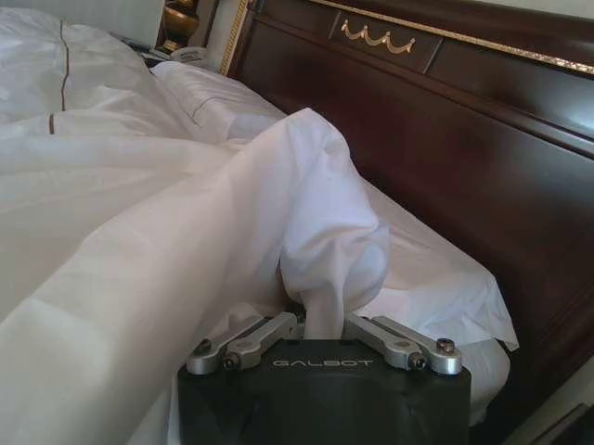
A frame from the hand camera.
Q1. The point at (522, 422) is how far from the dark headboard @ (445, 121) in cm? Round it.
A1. 74

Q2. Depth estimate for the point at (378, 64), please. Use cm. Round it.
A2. 116

